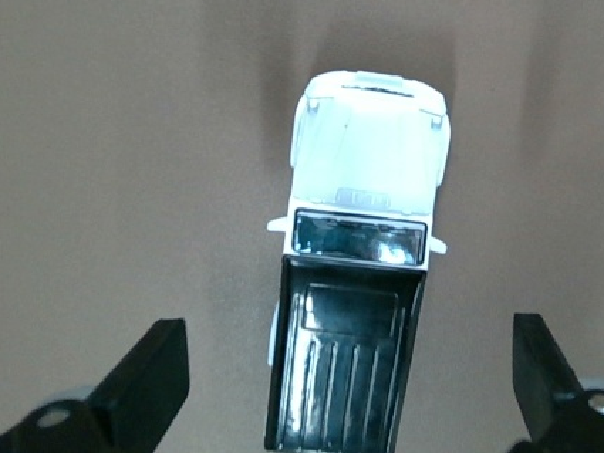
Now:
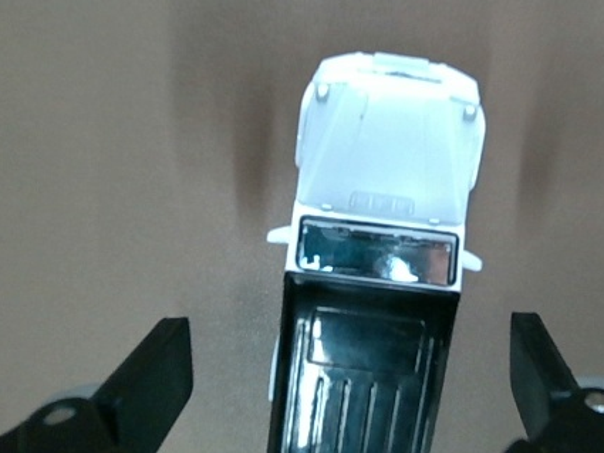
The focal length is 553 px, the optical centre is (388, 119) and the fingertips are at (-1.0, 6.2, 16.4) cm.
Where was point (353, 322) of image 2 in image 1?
[340, 296]
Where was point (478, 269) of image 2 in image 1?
[443, 251]
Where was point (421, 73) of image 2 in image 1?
[396, 88]
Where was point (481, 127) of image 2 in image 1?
[446, 132]
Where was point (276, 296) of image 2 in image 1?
[273, 277]
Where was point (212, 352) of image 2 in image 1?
[217, 326]
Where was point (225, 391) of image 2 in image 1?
[228, 359]
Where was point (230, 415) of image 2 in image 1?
[233, 381]
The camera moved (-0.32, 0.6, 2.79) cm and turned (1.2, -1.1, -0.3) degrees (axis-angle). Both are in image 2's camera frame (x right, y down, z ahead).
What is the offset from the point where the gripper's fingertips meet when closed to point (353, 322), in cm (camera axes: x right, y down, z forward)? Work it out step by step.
Same point in image 1: (340, 296)
Lens distortion: small
Corrected for the turn = (340, 296) rotated by (-1.2, 1.1, 0.3) degrees = (349, 308)
Shift in y = 308 - 322 = -14 px
Pixels from centre = 308 - 119 = 189 px
Depth = (focal length · move down - pixels from centre · move ahead) / shift = (553 · 0.6 - 189 · 2.79) / (-14) = (331.8 - 527.31) / (-14) = -195.51 / (-14) = 14.0 cm
Right of the camera = (x - centre x) · depth / focal length = (353 - 388) · 14.0 / 553 = -0.9 cm
Down from the camera = (y - centre y) · depth / focal length = (322 - 119) · 14.0 / 553 = 5.1 cm
From the fingertips = (right, down, depth) - fingertips = (-0.9, 5.1, 14.0) - (-1.0, 6.2, 16.4) = (0.1, -1.1, -2.4) cm
Would the fingertips close on that exact spot? maybe
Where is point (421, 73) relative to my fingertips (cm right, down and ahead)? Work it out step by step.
Same point in image 1: (396, 88)
Lens distortion: small
Corrected for the turn = (396, 88) rotated by (-1.2, 1.1, 0.3) degrees = (407, 100)
Shift in y = 100 - 73 = 27 px
Pixels from centre = 100 - 119 = -19 px
Depth = (focal length · move down - pixels from centre · move ahead) / shift = (553 · 0.6 - (-19) · 2.79) / 27 = (331.8 - (-53.01)) / 27 = 384.81 / 27 = 14.3 cm
Right of the camera = (x - centre x) · depth / focal length = (421 - 388) · 14.3 / 553 = 0.9 cm
Down from the camera = (y - centre y) · depth / focal length = (73 - 119) · 14.3 / 553 = -1.2 cm
From the fingertips = (right, down, depth) - fingertips = (0.9, -1.2, 14.3) - (-1.0, 6.2, 16.4) = (1.9, -7.4, -2.1) cm
Would the fingertips close on that exact spot? no
